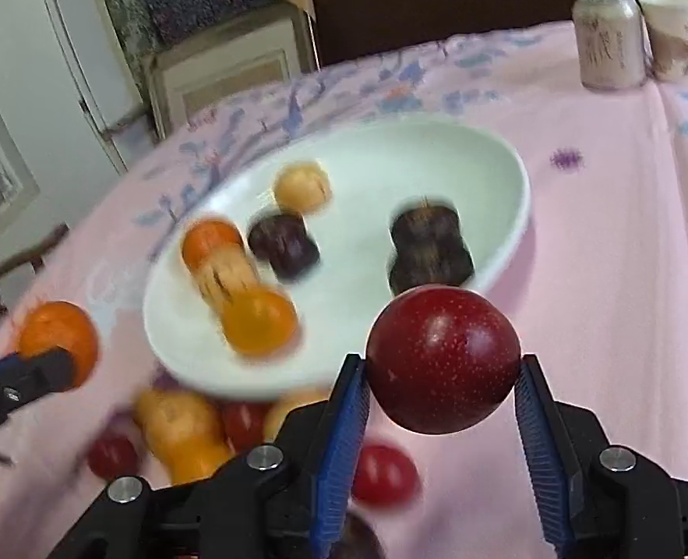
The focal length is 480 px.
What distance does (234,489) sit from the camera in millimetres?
72

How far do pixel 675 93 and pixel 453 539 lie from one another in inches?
15.55

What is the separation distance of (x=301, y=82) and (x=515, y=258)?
51.1 cm

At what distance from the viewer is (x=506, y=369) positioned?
0.108 meters

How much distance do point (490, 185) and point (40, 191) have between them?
1387 millimetres

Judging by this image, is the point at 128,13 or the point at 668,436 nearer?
the point at 668,436

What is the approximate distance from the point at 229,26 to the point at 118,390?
1264mm

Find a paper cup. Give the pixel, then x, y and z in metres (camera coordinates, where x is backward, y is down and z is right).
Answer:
(675, 33), at (-0.300, -0.214, 0.277)

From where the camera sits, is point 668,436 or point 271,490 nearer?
point 271,490

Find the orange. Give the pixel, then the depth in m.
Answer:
(59,339), 0.205 m

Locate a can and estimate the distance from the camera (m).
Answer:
(610, 35), 0.324 m

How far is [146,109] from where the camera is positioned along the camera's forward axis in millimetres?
1516

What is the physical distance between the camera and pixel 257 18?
120.0 centimetres

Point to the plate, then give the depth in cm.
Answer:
[480,160], 30.0 cm

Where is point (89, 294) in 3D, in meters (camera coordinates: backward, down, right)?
(-0.409, 0.017, -0.243)

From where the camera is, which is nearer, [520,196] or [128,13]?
[520,196]

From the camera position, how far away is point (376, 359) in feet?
0.372

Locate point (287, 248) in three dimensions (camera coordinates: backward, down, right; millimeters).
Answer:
(-293, -19, -35)

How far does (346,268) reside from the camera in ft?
0.973

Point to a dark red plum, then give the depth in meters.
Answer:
(442, 368), 0.106 meters

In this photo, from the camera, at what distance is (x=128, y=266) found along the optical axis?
43.1cm

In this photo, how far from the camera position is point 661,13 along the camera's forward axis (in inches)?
11.69
